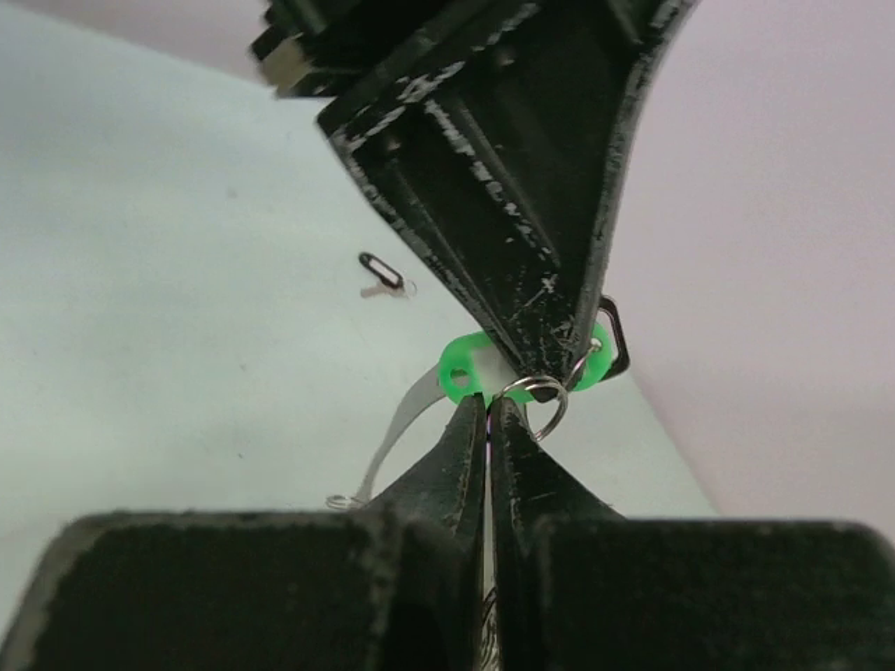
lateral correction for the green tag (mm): left: 5
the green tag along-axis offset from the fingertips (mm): 18
